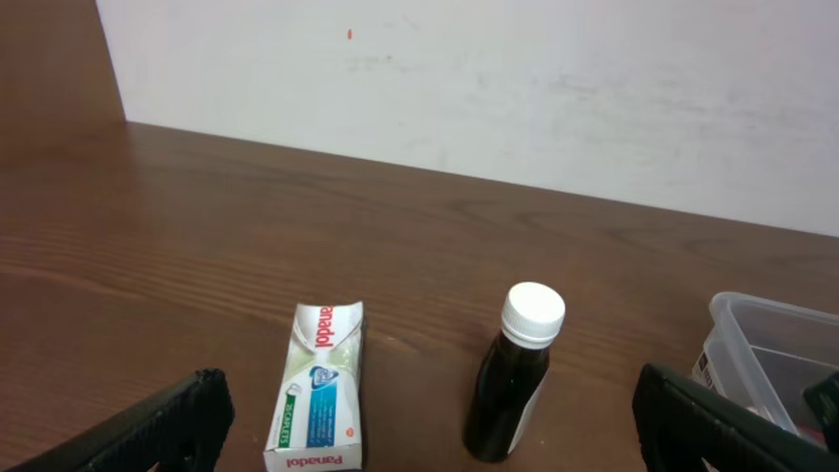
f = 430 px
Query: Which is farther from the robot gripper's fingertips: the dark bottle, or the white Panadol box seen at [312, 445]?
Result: The white Panadol box.
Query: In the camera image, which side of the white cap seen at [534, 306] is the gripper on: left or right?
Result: Left.
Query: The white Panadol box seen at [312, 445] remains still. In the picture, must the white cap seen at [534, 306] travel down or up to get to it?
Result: Down.
